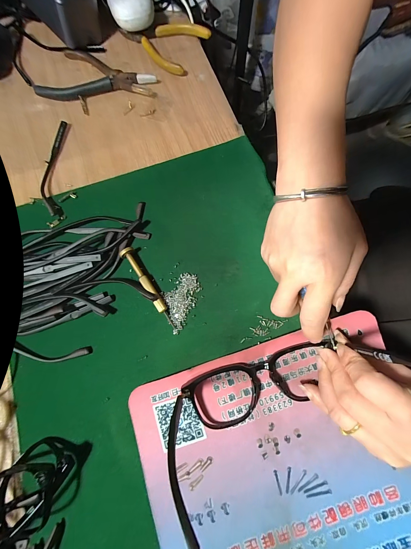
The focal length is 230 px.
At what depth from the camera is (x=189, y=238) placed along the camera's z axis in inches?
10.05

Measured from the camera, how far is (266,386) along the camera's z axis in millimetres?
215

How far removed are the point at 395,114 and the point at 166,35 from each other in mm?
1452

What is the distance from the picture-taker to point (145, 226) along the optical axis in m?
0.260

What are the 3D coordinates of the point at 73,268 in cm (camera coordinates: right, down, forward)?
(-13.5, -0.6, 24.0)

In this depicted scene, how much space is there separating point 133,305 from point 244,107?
1.385 m

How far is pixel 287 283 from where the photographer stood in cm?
18.4

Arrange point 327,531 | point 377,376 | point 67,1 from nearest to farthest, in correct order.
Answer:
point 377,376, point 327,531, point 67,1

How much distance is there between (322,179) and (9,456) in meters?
0.350

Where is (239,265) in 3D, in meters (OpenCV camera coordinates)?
(0.035, -0.010, 0.246)

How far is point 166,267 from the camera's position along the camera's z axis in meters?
0.247

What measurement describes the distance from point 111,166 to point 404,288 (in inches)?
14.88

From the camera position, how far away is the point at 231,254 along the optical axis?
0.249 metres

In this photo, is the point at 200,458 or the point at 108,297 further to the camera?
the point at 108,297

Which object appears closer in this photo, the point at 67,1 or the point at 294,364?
the point at 294,364

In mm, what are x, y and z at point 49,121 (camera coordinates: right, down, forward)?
(-204, -200, 306)

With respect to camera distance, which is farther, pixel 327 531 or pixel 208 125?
pixel 208 125

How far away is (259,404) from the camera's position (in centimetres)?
21.1

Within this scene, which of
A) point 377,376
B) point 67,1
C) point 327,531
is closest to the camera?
point 377,376

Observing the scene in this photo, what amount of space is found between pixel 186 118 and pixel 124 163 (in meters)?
0.099

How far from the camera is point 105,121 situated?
0.302m

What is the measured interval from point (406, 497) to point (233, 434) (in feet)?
0.471

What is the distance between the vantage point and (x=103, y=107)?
0.309 metres
